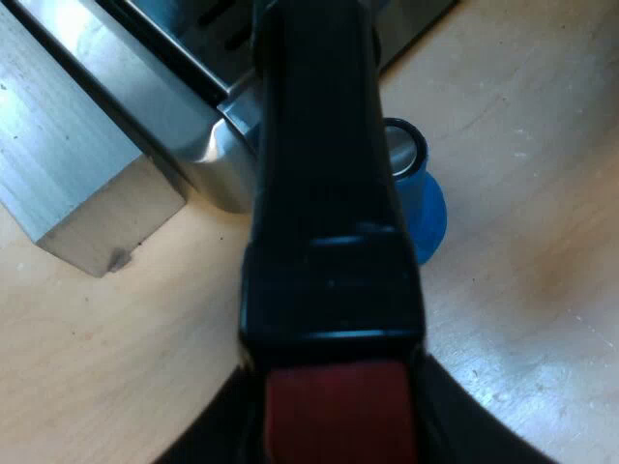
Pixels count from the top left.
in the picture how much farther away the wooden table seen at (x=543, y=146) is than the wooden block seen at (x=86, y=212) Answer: Roughly 3.7 centimetres
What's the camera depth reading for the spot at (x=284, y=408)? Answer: Roughly 7.9 centimetres
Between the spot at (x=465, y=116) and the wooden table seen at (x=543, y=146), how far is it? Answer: Roughly 3.6 centimetres
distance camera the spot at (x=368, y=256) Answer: Roughly 8.7 centimetres
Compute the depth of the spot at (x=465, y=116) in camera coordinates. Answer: Roughly 26.7 centimetres
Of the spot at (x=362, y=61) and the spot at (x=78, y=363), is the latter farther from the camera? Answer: Yes
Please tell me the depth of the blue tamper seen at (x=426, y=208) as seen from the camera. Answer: Roughly 23.9 centimetres
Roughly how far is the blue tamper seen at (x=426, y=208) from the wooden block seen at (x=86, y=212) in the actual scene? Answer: Roughly 13.2 centimetres
